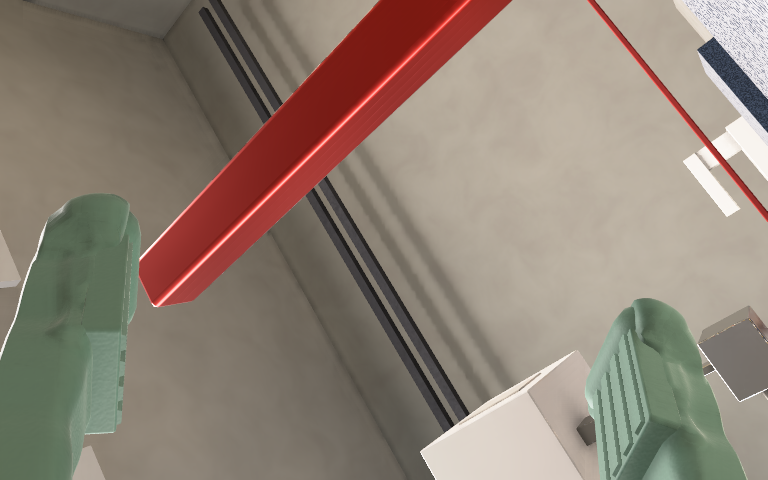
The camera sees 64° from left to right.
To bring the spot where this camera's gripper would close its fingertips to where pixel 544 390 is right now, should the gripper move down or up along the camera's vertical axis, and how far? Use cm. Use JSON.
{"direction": "down", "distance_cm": 14.2}

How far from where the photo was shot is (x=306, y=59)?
17.721 feet

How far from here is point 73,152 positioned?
454.6cm

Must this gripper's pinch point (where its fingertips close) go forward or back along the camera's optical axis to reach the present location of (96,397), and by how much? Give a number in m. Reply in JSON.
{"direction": "back", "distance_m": 0.039}

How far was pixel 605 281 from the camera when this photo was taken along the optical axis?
13.737 feet

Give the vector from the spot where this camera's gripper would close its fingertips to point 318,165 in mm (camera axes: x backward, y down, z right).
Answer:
(-19, -33, -16)

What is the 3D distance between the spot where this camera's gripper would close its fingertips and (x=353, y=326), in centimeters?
521.0

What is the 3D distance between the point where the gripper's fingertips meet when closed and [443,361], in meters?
4.839

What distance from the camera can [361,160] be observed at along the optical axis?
5.158m

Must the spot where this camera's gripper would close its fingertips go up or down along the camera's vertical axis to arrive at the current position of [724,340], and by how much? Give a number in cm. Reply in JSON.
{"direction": "down", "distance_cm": 7.6}

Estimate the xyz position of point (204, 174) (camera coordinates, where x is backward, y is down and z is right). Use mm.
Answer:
(-5522, -589, -1615)

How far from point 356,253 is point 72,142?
235.1 centimetres

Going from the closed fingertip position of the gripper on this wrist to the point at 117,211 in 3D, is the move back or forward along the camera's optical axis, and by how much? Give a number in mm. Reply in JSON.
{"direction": "back", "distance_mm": 21}

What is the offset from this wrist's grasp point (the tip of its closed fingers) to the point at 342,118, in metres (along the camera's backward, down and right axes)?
(-0.006, -0.042, -0.009)

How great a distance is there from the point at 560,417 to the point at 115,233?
1.936ft

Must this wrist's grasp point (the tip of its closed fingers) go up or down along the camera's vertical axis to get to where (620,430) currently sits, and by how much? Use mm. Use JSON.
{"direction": "down", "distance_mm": 21}

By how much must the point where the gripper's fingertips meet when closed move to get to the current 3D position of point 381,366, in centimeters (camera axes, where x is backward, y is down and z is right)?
(-502.5, 105.0, -2.0)

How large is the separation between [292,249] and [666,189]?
314.6 centimetres

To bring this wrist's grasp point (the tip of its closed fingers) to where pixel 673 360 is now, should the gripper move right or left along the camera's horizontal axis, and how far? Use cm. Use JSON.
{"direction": "right", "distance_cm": 5.8}

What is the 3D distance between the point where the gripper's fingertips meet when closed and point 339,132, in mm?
41
